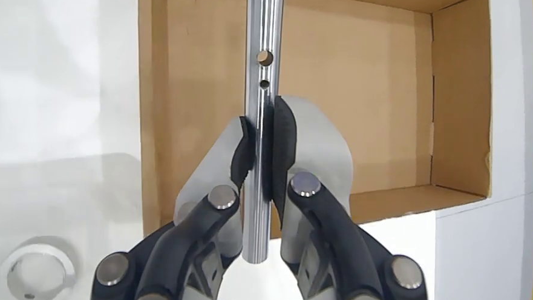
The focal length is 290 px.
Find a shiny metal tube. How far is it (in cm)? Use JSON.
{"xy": [267, 13], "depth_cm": 10.4}
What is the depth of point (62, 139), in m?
0.213
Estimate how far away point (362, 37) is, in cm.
31.0
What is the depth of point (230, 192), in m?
0.085
